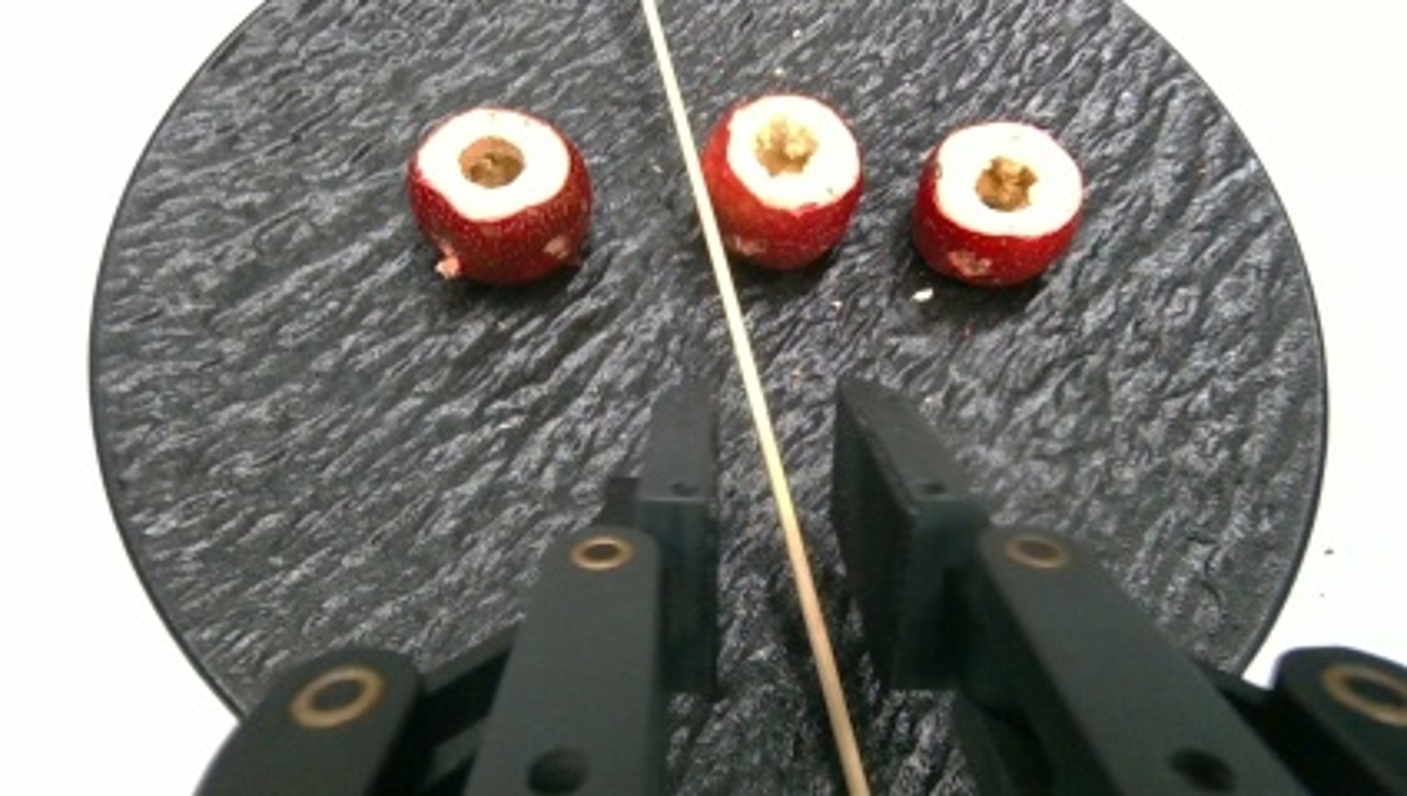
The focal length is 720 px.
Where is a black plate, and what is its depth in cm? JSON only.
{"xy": [373, 422], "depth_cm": 11.7}
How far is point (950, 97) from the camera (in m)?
0.15
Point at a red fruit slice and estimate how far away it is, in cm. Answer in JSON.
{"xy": [499, 184], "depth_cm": 12.5}
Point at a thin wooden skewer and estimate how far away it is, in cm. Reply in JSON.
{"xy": [817, 638], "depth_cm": 10.4}
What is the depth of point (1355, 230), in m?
0.16
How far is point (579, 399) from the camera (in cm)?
12.6
